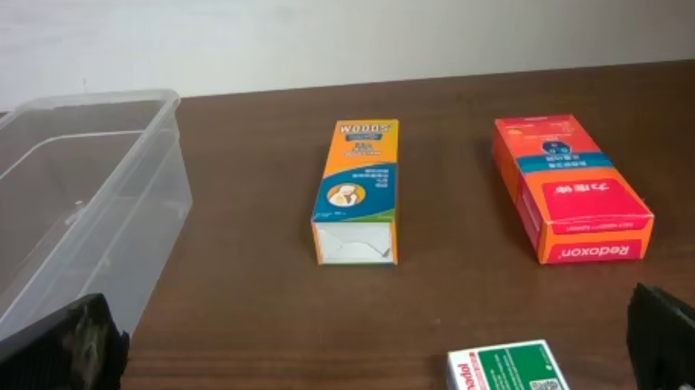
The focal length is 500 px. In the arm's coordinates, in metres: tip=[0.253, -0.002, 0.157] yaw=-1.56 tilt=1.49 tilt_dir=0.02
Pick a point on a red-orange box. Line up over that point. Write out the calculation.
Red-orange box: at (587, 217)
Going straight down, the gripper lands: below the image
Error right in the image ≈ 0.138 m
Error up in the image ≈ 0.185 m
Image right, in the arm's axes = (cos(yaw), sin(yaw)) = (cos(-1.56), sin(-1.56)) = (0.011, -1.000)
Image up, in the arm's axes = (-sin(yaw), cos(yaw)) = (1.000, 0.011)
Move = error right × image right + error up × image up = 0.138 × (0.011, -1.000) + 0.185 × (1.000, 0.011) = (0.187, -0.136) m
Target = tip + move = (0.253, -0.002) + (0.187, -0.136) = (0.440, -0.138) m
Length of the move = √(0.187² + (-0.136)²) = 0.231 m
Lined up before the move (within 0.02 m)? 0.231 ≥ 0.02, so no
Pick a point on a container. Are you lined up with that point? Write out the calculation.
Container: at (38, 220)
Going straight down, the gripper lands: below the image
Error right in the image ≈ -0.269 m
Error up in the image ≈ 0.248 m
Image right, in the arm's axes = (cos(yaw), sin(yaw)) = (cos(-1.56), sin(-1.56)) = (0.011, -1.000)
Image up, in the arm's axes = (-sin(yaw), cos(yaw)) = (1.000, 0.011)
Move = error right × image right + error up × image up = -0.269 × (0.011, -1.000) + 0.248 × (1.000, 0.011) = (0.245, 0.272) m
Target = tip + move = (0.253, -0.002) + (0.245, 0.272) = (0.498, 0.270) m
Length of the move = √(0.245² + 0.272²) = 0.366 m
Lined up (within 0.02 m)? 0.366 ≥ 0.02, so no
